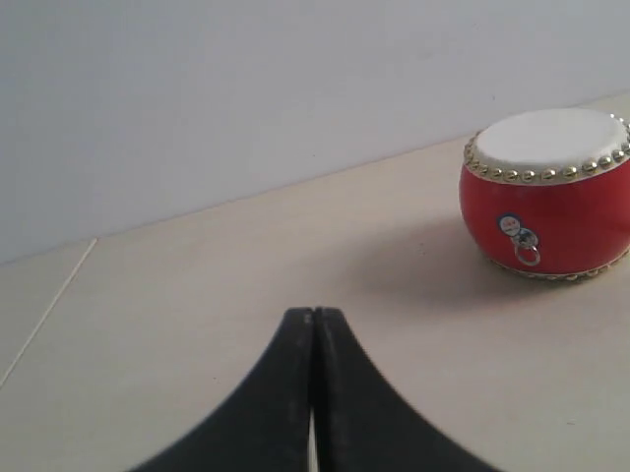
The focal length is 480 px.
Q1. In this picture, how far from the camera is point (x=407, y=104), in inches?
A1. 25.4in

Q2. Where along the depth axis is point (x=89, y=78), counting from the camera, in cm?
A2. 60.3cm

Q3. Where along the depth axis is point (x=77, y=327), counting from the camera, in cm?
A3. 53.6cm

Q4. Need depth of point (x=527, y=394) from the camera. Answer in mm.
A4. 313mm

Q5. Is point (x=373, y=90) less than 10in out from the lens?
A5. no

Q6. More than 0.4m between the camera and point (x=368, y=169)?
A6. yes

